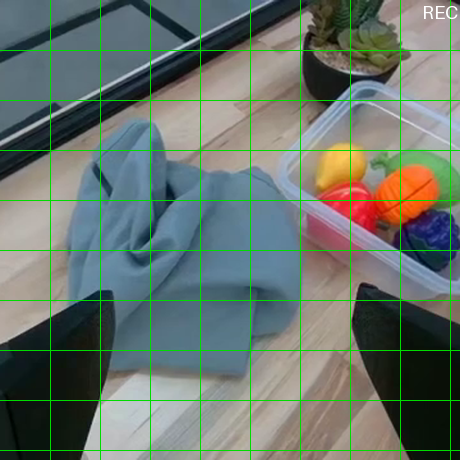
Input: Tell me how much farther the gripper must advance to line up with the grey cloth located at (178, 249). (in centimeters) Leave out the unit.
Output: 16.6
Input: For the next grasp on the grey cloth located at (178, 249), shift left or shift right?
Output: left
